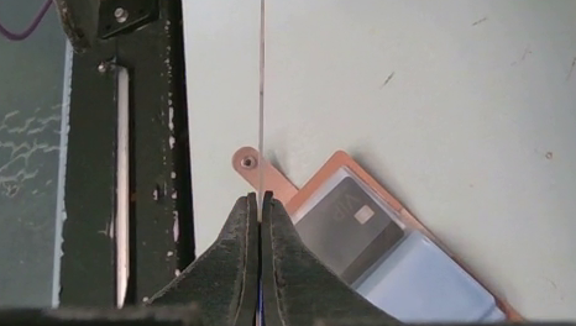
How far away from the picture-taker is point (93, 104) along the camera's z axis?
0.496 metres

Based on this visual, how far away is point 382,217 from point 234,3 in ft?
0.796

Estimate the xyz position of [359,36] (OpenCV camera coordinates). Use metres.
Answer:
(0.053, -0.095, 0.401)

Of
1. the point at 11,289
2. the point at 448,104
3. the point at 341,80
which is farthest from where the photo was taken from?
the point at 11,289

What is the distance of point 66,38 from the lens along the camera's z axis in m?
0.550

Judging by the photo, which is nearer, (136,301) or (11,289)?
(136,301)

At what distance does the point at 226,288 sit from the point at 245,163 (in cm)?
30.6

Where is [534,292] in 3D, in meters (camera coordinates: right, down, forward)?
(0.135, 0.071, 0.298)

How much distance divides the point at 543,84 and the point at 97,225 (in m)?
0.351

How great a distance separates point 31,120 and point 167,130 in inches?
6.98

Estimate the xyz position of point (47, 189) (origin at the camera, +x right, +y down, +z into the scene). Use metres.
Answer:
(-0.222, 0.025, 0.483)

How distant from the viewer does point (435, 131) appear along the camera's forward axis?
0.351 m

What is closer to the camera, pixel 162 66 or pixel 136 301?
pixel 136 301

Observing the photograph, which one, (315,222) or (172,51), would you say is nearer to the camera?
(315,222)

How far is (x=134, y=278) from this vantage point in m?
0.414

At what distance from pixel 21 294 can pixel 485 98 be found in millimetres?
405

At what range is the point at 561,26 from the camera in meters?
0.339

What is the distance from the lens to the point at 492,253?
313 millimetres

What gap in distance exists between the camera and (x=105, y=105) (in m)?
0.489

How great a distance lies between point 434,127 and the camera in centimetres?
35.3

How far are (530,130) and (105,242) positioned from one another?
327 mm

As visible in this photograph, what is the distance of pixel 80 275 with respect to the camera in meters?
0.432

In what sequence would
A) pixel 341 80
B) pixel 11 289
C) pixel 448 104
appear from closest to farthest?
1. pixel 448 104
2. pixel 341 80
3. pixel 11 289
